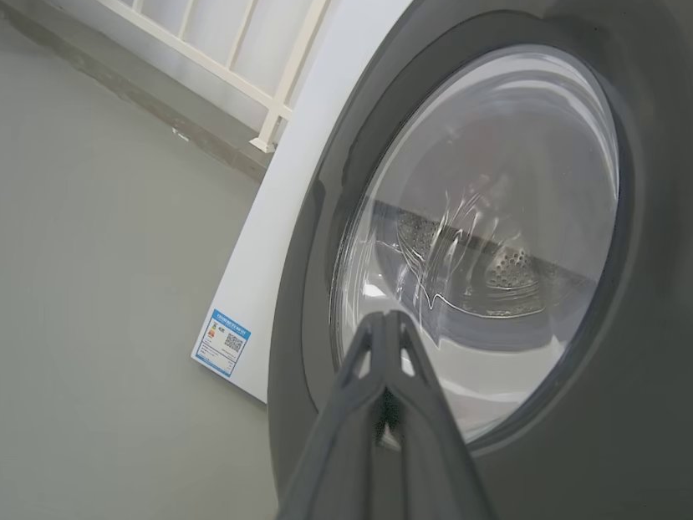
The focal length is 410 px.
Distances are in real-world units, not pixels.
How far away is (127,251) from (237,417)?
1.508 ft

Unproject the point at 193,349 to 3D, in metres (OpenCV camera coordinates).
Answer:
(-0.258, 0.155, 0.713)

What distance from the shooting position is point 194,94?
1.604m

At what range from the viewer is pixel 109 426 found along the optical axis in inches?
23.36

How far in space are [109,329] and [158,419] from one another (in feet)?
0.648

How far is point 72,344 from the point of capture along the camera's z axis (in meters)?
0.676

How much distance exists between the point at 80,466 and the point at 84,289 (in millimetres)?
349

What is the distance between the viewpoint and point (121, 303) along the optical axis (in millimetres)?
792

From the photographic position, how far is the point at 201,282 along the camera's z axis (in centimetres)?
94.0

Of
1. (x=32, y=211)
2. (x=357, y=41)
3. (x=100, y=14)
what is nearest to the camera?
(x=357, y=41)

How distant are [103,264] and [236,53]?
93.9 centimetres

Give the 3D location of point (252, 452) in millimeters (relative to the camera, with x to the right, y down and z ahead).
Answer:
(-151, 313, 653)

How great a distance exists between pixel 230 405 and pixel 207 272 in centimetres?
36.5

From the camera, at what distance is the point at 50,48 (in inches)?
59.79

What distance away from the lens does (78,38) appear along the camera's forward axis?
1.505 m

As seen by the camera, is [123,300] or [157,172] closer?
[123,300]

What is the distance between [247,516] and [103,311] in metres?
0.442

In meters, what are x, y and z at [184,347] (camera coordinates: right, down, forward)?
(-0.295, 0.163, 0.769)

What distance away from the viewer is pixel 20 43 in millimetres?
1488

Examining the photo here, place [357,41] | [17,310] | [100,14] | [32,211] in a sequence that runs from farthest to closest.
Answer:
[100,14] → [32,211] → [17,310] → [357,41]

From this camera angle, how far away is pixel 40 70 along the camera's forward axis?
1.404 meters

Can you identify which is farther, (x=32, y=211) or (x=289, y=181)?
(x=32, y=211)
